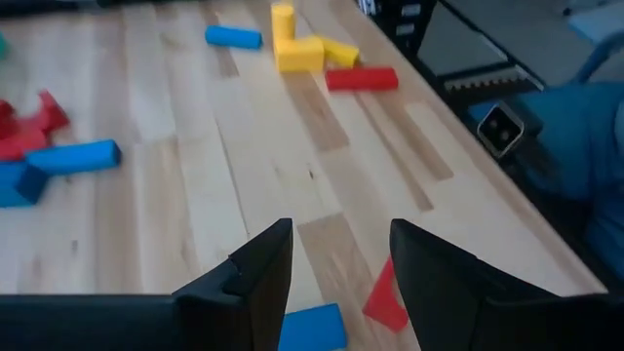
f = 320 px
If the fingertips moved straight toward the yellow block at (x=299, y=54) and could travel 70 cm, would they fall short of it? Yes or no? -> no
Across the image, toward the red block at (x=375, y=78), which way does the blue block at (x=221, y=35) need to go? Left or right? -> right
